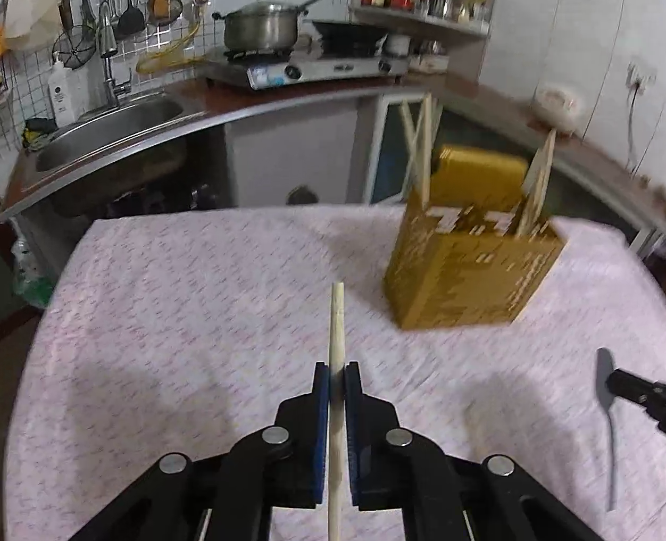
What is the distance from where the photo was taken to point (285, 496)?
6.3cm

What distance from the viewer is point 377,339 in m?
0.312

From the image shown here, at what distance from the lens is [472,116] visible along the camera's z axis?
1135 mm

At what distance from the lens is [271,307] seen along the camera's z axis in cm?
32.5

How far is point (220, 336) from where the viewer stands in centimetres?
29.5

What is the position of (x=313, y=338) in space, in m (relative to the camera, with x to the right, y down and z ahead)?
(-0.018, 0.064, 0.306)

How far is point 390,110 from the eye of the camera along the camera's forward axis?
115.3cm

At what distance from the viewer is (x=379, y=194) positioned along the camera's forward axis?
147.0 centimetres

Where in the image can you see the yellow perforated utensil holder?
[474, 267]

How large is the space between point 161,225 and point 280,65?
0.690m

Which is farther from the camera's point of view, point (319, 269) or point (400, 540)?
point (319, 269)

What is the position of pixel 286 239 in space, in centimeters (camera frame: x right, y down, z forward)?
(-5.7, -3.8, 40.2)

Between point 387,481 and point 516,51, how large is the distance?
193.7cm

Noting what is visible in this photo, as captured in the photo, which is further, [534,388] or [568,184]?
[568,184]

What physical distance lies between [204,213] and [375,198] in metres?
1.125

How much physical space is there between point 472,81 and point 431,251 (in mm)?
1805

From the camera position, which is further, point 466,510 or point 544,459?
point 544,459

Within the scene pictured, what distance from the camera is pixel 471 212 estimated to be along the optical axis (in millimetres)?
317

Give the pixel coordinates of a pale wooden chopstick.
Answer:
[337, 321]
